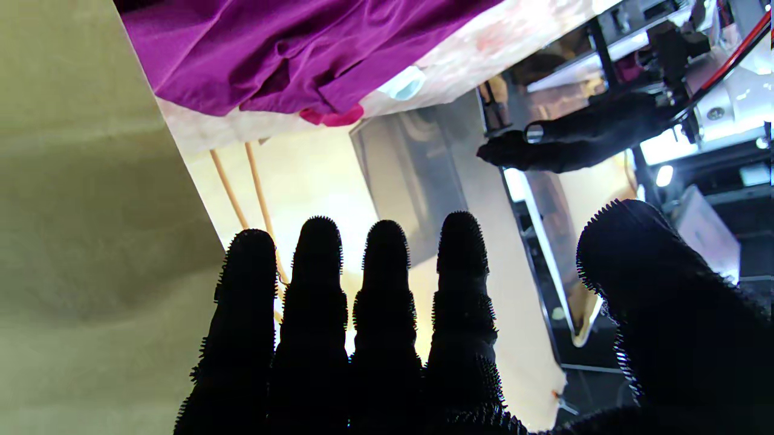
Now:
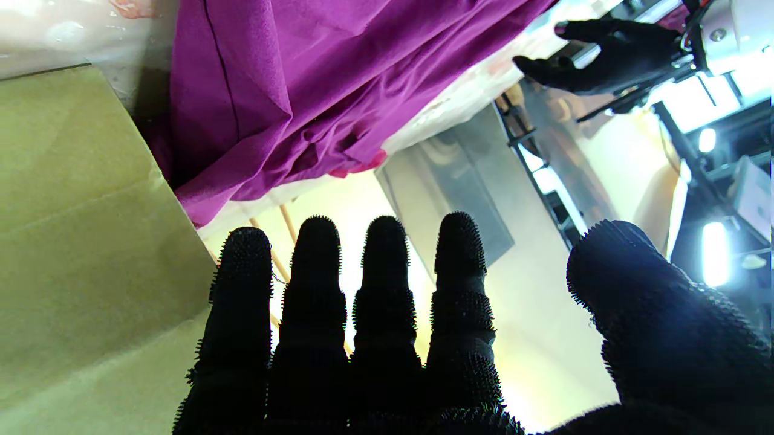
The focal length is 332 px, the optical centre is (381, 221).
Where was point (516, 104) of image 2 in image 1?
[499, 102]
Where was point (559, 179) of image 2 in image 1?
[527, 181]
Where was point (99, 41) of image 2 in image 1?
out of view
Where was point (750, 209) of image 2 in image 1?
[689, 231]
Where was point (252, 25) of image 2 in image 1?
out of view
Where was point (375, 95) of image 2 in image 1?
[358, 18]
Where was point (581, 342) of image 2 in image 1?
[520, 333]
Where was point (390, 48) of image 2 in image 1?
out of view
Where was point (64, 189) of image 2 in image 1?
out of view
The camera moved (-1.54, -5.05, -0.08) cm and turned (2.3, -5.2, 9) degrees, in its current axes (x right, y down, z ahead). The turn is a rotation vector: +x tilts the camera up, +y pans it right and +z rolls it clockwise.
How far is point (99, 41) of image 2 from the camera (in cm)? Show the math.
Match in image 1: out of view, so can't triangulate
Estimated depth ≈ 13.1 cm
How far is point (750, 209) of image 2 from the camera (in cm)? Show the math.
Match in image 1: (689, 231)
Lens distortion: too large to triangulate
Estimated depth ≈ 93.3 cm
